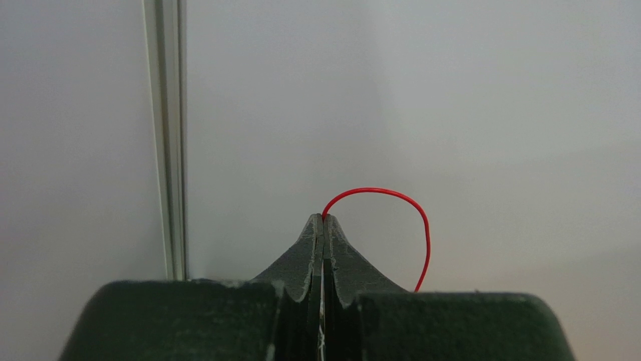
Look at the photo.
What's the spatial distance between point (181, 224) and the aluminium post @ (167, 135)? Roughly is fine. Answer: ~7 in
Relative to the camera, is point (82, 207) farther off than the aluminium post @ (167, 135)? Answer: no
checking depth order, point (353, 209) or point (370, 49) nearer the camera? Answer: point (370, 49)
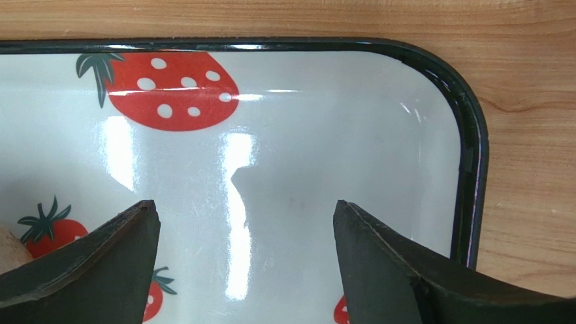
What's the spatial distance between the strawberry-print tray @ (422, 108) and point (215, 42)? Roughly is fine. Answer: ~3 in
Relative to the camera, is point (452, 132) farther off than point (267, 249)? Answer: no
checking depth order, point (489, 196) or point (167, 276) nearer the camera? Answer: point (489, 196)
